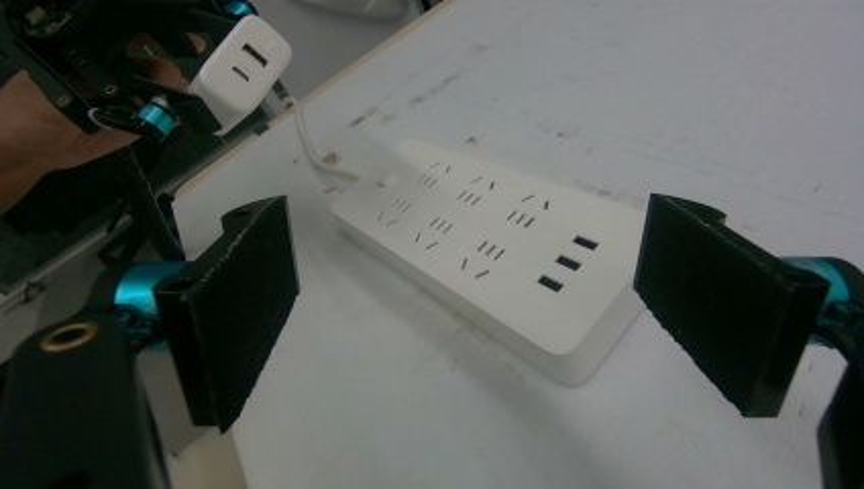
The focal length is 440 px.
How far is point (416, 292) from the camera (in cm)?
27.9
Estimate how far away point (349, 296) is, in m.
0.301
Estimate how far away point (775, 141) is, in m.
0.248
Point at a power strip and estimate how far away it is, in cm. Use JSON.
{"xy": [508, 241], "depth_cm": 23.6}
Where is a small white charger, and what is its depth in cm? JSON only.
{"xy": [241, 70], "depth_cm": 20.7}
